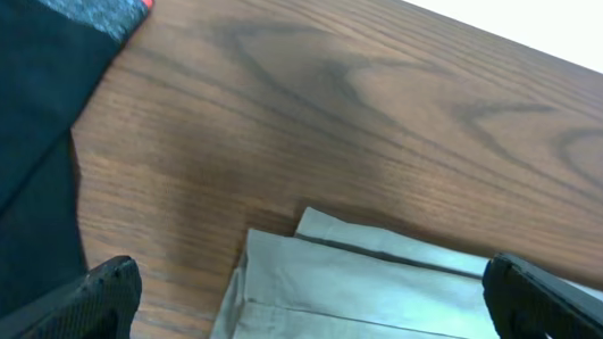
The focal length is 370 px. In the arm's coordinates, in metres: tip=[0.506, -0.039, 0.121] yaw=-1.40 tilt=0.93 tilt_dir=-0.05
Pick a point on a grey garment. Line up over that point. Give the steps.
Grey garment: at (95, 2)
Where the gripper would land: (247, 297)
Offset right in the image: about -0.114 m
Offset up in the image: about 0.174 m
Image right, in the arm's axes = (cos(yaw), sin(yaw)) = (cos(-1.40), sin(-1.40)) = (0.170, -0.985)
Image up, in the arm's axes = (-sin(yaw), cos(yaw)) = (0.985, 0.170)
Move = offset right * image right + offset up * image up = -0.114 * (0.170, -0.985) + 0.174 * (0.985, 0.170) = (0.152, 0.142) m
Goal = tip + move = (0.506, -0.039) + (0.152, 0.142) = (0.658, 0.103) m
Distance to move = sqrt(0.152^2 + 0.142^2) = 0.208 m
Lined up to begin with (within 0.02 m)? 0.208 >= 0.02, so no
